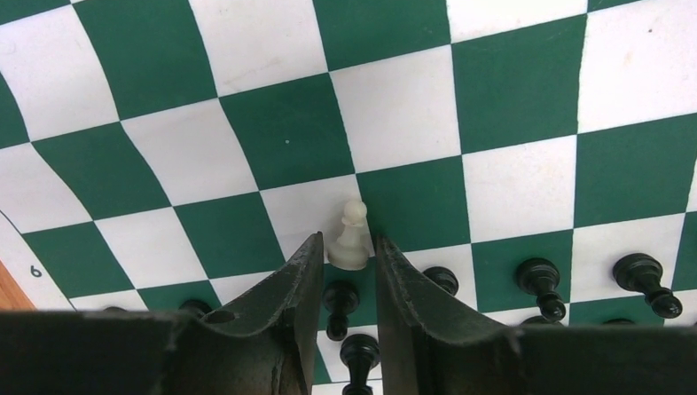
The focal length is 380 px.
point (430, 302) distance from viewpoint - 0.083 m
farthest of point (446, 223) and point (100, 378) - point (446, 223)
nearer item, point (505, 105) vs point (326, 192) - point (505, 105)
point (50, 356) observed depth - 0.032 m
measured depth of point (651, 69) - 0.111 m
